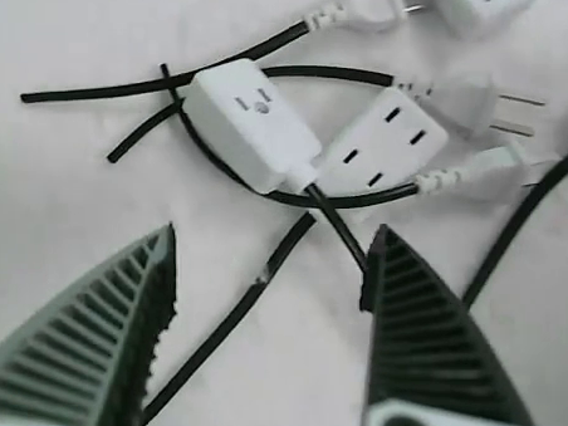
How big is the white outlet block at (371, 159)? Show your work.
True size ≈ 4.6 cm
Edges: (336, 195), (422, 109)
Apparent size = √((422 - 336)² + (195 - 109)²) = 122 px
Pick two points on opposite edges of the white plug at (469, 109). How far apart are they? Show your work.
True size ≈ 2.5 cm
Edges: (469, 74), (470, 137)
Apparent size = √((470 - 469)² + (137 - 74)²) = 63 px
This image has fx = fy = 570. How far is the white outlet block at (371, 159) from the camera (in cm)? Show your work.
Depth = focal length × true size / apparent size = 570 × 4.6 / 122 = 21.5 cm
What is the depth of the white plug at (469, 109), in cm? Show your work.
Depth = focal length × true size / apparent size = 570 × 2.5 / 63 = 22.6 cm
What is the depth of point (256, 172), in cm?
20.0
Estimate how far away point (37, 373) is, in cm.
8.6
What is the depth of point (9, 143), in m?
0.247
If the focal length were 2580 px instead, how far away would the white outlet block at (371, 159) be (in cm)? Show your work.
Depth = focal length × true size / apparent size = 2580 × 4.6 / 122 = 97.3 cm
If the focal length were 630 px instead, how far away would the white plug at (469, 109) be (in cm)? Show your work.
Depth = focal length × true size / apparent size = 630 × 2.5 / 63 = 25.0 cm
